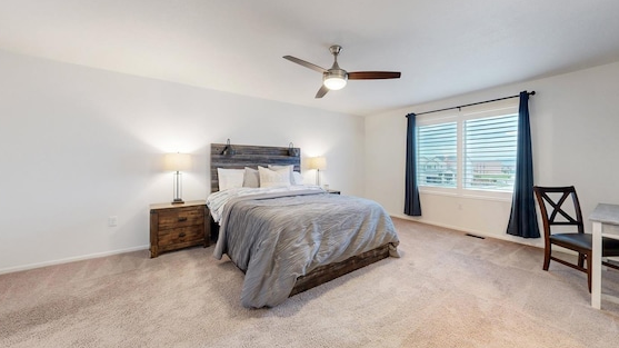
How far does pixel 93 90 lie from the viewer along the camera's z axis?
3243mm

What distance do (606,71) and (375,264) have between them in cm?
372

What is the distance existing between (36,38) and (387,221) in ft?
13.7

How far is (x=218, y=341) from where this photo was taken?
167 centimetres

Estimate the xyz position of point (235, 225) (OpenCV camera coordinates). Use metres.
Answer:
(-0.83, 0.58, 2.76)

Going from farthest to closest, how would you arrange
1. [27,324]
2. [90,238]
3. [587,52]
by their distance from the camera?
[90,238] > [587,52] > [27,324]

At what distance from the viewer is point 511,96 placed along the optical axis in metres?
3.56

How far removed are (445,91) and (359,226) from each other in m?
2.91

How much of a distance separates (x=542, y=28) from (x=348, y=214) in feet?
8.31

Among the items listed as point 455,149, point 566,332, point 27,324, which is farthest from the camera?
point 455,149

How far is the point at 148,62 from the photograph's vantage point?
3046 mm

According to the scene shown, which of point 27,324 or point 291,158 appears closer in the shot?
point 27,324

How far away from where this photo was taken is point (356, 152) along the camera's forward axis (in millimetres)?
5992

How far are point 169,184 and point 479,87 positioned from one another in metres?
5.07

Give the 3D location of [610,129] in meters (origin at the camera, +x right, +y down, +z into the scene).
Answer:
(3.73, -0.55, 2.77)

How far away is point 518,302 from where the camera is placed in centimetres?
198

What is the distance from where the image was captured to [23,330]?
6.00 feet

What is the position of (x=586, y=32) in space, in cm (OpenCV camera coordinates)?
(264, -134, 216)

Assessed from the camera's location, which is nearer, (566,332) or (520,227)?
(566,332)

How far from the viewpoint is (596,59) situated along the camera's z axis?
105 inches

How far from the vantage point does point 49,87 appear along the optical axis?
3.03 metres

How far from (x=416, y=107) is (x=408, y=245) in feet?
9.60

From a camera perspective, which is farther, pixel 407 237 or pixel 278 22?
pixel 407 237
